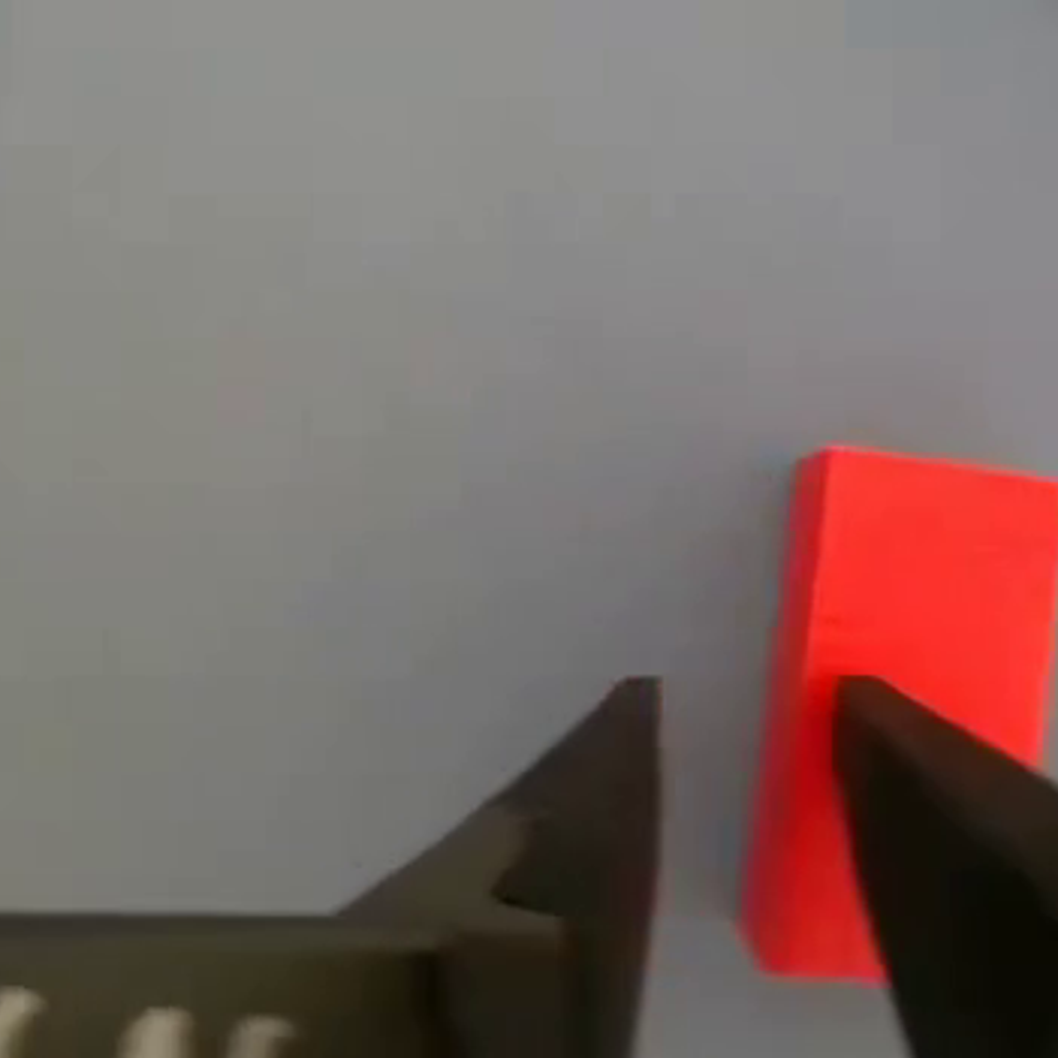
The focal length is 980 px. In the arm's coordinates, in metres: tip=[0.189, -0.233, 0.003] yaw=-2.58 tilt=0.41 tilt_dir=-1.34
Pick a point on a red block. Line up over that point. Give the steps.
Red block: at (929, 541)
Spot straight below the gripper: (748, 710)
Gap right in the image ≈ 0.017 m
Gap up in the image ≈ 0.019 m
Image right, in the arm's axes = (cos(yaw), sin(yaw)) = (cos(-2.58), sin(-2.58)) = (-0.846, -0.533)
Image up, in the arm's axes = (-sin(yaw), cos(yaw)) = (0.533, -0.846)
Move = gap right × image right + gap up × image up = 0.017 × (-0.846, -0.533) + 0.019 × (0.533, -0.846) = (-0.004, -0.025) m
New position = tip + move = (0.189, -0.233) + (-0.004, -0.025) = (0.185, -0.258) m
Distance to move = √((-0.004)² + (-0.025)²) = 0.025 m
Lined up before moving (within 0.02 m)? 0.025 ≥ 0.02, so no
